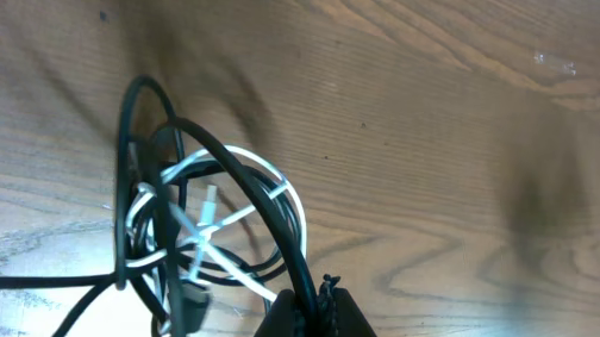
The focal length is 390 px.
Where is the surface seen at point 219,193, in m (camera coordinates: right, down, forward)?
(-0.060, 0.019, 0.294)

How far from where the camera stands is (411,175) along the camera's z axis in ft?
1.216

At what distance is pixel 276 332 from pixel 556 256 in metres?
0.537

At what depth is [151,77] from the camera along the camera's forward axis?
26.9 centimetres

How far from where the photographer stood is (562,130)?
466mm

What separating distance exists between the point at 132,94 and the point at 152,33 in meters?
0.044

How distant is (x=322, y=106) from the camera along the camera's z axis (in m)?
0.325

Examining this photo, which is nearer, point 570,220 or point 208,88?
point 208,88

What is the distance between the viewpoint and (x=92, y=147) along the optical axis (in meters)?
0.257

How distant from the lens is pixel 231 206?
299 mm

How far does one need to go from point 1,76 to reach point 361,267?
301 mm

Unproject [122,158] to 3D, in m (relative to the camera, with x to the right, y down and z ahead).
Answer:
(-0.120, -0.006, 0.264)

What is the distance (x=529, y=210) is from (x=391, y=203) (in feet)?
0.682

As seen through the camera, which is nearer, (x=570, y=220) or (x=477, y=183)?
(x=477, y=183)

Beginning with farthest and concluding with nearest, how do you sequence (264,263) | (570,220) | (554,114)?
(570,220) > (554,114) > (264,263)

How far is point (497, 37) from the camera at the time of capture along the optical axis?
0.406m

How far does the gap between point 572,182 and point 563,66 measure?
0.487 ft

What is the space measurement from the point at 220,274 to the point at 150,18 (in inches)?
7.57

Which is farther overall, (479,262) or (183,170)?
(479,262)

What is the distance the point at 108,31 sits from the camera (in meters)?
0.256

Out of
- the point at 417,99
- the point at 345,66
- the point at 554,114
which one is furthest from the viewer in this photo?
the point at 554,114

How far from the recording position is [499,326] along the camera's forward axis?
444 millimetres

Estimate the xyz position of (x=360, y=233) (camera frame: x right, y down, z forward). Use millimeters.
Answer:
(55, 60, 351)
